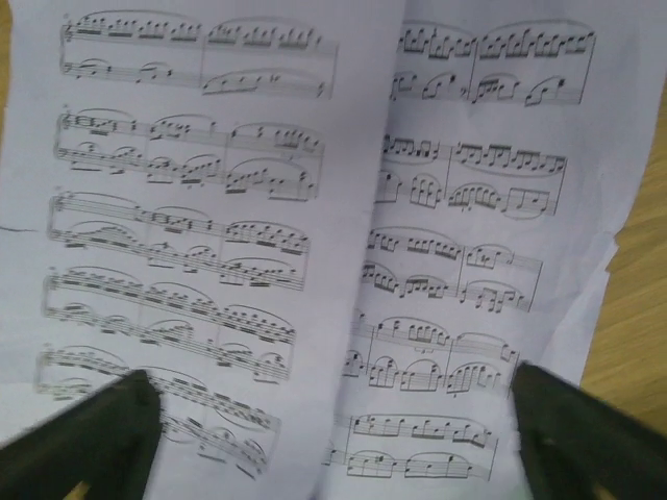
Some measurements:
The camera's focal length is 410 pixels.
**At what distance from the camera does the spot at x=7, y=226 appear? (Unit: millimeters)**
Looks like 234 millimeters.

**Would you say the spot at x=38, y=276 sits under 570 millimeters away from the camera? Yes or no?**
yes

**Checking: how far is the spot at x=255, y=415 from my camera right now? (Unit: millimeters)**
227 millimeters or so.

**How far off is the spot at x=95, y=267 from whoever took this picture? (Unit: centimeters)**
The spot at x=95, y=267 sits about 23 centimeters away.

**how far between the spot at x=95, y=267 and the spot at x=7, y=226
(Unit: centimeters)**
roughly 6 centimeters

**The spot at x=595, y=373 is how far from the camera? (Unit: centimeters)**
Approximately 20 centimeters.

